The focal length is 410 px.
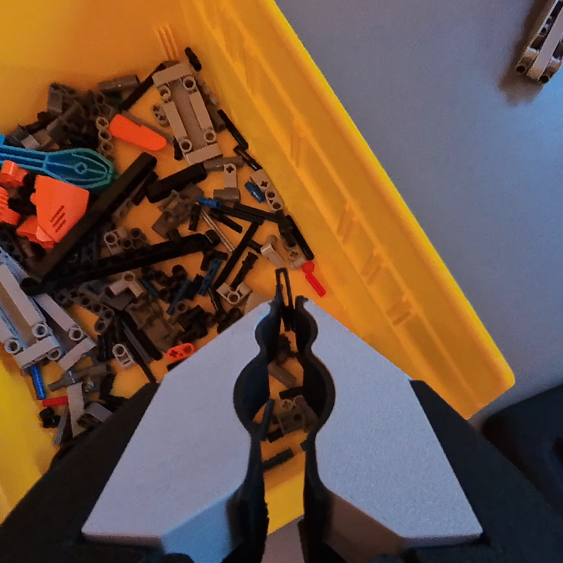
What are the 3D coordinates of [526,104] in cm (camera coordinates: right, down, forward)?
(16.1, -11.3, 28.8)

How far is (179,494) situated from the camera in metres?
0.066

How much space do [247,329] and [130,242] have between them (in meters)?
0.168

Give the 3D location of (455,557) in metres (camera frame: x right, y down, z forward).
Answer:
(0.026, 0.041, 0.055)

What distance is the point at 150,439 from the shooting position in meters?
0.078

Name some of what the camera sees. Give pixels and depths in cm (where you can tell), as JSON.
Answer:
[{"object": "thin black pin", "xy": [281, 284]}, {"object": "yellow bin", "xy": [331, 106], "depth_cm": 16.9}]

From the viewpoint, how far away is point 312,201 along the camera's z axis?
21.7cm

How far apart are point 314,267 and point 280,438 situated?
4.07 inches

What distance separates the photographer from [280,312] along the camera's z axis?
0.440 feet

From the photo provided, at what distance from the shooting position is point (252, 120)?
251 millimetres

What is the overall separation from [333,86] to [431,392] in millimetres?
256

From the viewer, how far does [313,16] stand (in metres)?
0.312

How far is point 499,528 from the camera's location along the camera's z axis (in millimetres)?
59

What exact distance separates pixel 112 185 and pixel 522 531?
258 mm

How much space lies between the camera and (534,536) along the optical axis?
0.189ft
